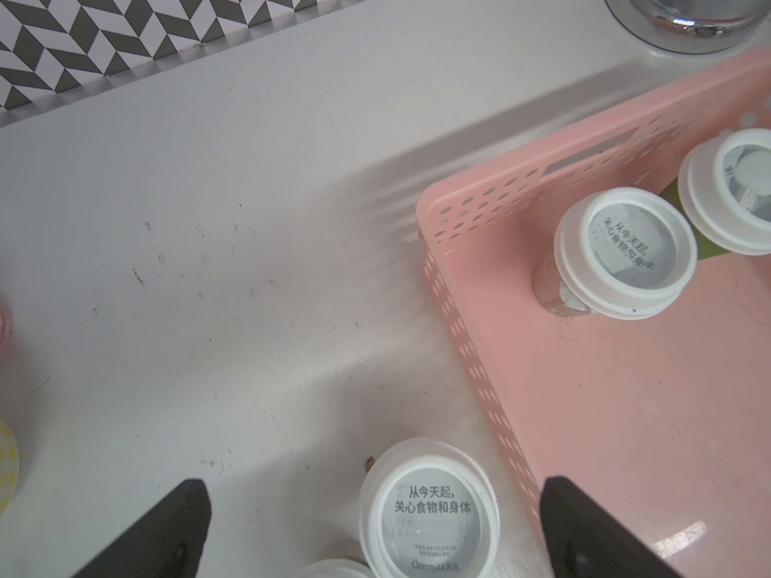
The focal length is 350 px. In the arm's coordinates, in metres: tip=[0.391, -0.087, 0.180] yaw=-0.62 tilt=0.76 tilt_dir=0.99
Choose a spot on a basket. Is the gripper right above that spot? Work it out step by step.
Basket: at (670, 408)
Where the gripper would land: (358, 426)
Gap right in the image ≈ 0.221 m
Gap up in the image ≈ 0.012 m
Image right, in the arm's axes = (cos(yaw), sin(yaw)) = (cos(-0.62), sin(-0.62)) = (0.814, -0.581)
Image up, in the arm's axes = (-sin(yaw), cos(yaw)) = (0.581, 0.814)
Move = gap right × image right + gap up × image up = 0.221 × (0.814, -0.581) + 0.012 × (0.581, 0.814) = (0.187, -0.119) m
Target = tip + move = (0.391, -0.087) + (0.187, -0.119) = (0.578, -0.206) m
Length of the move = √(0.187² + (-0.119)²) = 0.222 m
Lined up (within 0.02 m)? 0.222 ≥ 0.02, so no
